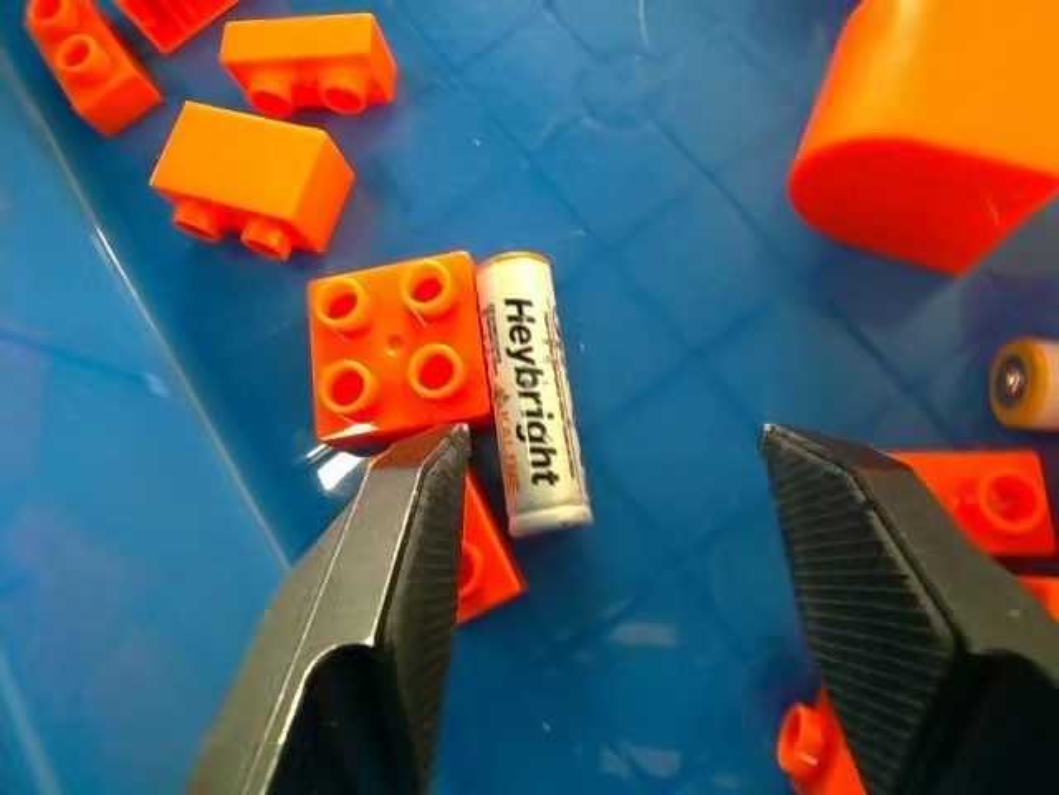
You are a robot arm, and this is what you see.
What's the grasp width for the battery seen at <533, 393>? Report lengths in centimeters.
1.4 centimeters
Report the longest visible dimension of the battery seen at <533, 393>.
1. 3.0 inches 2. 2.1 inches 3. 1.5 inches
2. 2.1 inches
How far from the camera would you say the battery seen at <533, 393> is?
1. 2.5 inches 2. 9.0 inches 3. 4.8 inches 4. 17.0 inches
3. 4.8 inches
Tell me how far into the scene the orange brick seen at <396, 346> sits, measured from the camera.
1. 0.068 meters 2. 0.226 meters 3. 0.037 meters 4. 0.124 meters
4. 0.124 meters
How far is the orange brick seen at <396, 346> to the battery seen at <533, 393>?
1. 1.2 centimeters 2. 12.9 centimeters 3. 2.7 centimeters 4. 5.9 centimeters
3. 2.7 centimeters
